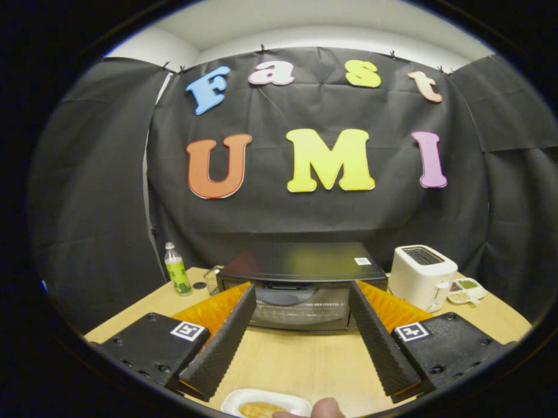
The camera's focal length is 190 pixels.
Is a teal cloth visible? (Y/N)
N
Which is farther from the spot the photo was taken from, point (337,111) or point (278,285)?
Point (337,111)
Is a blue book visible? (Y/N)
N
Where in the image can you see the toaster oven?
(300,284)
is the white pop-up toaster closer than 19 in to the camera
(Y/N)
Y
